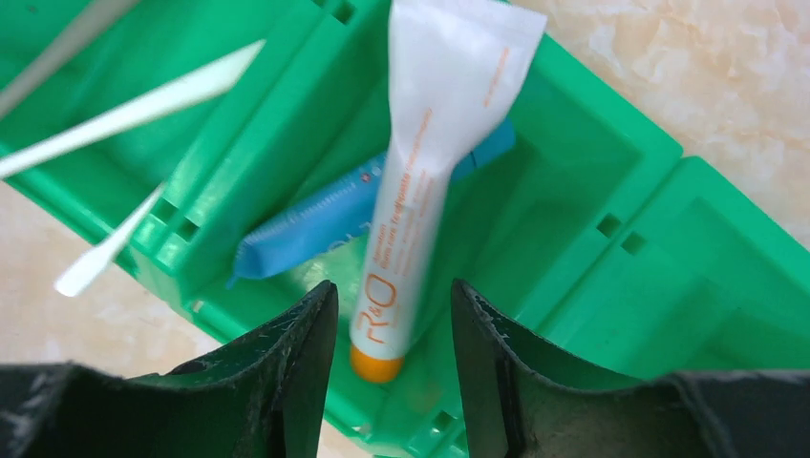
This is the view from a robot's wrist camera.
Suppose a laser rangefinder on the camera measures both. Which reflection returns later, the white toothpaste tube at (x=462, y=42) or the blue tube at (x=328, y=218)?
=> the blue tube
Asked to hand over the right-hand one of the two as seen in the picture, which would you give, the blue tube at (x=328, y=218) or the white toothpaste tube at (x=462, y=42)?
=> the white toothpaste tube
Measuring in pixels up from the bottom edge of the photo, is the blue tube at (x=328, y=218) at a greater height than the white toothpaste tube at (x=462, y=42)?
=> no
